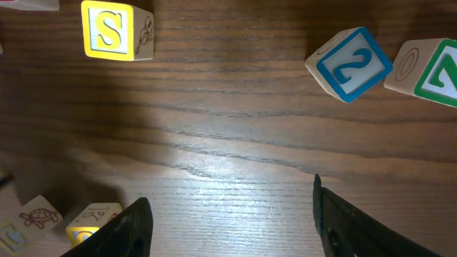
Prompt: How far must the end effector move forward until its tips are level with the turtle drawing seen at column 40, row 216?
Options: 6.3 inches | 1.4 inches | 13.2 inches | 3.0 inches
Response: 3.0 inches

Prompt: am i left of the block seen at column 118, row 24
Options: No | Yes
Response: No

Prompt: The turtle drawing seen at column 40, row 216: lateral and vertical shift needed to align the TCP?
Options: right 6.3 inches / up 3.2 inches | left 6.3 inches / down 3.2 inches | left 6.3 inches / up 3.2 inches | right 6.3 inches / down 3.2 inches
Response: left 6.3 inches / down 3.2 inches

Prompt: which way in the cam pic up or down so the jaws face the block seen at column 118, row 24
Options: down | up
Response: up

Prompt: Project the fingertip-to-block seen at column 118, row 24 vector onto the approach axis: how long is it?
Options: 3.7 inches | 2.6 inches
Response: 2.6 inches

